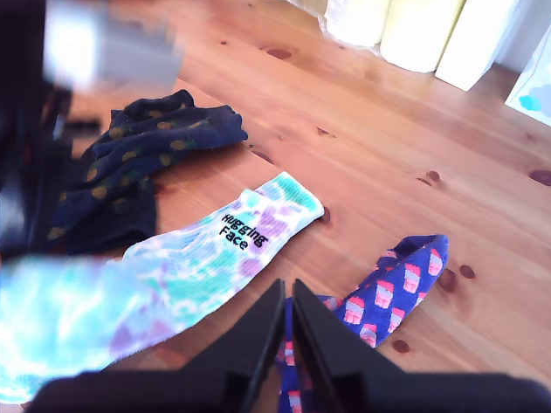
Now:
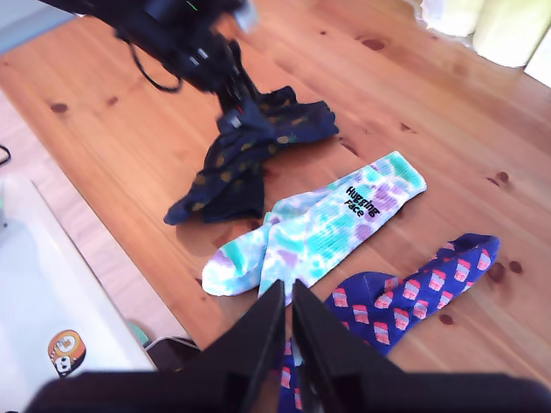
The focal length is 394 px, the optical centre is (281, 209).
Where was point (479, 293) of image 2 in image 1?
[434, 308]
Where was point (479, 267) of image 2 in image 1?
[431, 272]
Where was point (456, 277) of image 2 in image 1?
[405, 287]
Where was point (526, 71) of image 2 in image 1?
[436, 75]
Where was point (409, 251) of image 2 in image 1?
[343, 265]
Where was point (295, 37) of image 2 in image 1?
[192, 46]
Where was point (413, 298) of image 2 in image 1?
[358, 321]
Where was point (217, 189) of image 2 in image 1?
[86, 210]
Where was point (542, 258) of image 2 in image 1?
[493, 258]
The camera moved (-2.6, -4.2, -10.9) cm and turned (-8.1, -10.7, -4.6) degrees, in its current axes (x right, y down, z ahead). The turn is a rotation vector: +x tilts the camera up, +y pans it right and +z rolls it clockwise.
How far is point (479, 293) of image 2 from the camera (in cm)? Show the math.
Match in image 1: (434, 308)
Lens distortion: small
With the camera's turn undone = (434, 308) rotated by (8.1, 10.7, 4.6) degrees = (513, 272)
Parallax in x = 513 − 479 = 34 px
Pixels from centre = 513 − 281 = 232 px
Depth = (focal length × move right − pixels from centre × move ahead) / parallax = (394 × (-2.6) − 232 × (-10.9)) / 34 = (-1024.4 − (-2528.8)) / 34 = 1504.4 / 34 = 44.2 cm
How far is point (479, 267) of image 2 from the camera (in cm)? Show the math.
Match in image 1: (431, 272)
Lens distortion: small
With the camera's turn undone = (431, 272) rotated by (8.1, 10.7, 4.6) degrees = (516, 235)
Parallax in x = 516 − 479 = 37 px
Pixels from centre = 516 − 281 = 235 px
Depth = (focal length × move right − pixels from centre × move ahead) / parallax = (394 × (-2.6) − 235 × (-10.9)) / 37 = (-1024.4 − (-2561.5)) / 37 = 1537.1 / 37 = 41.5 cm
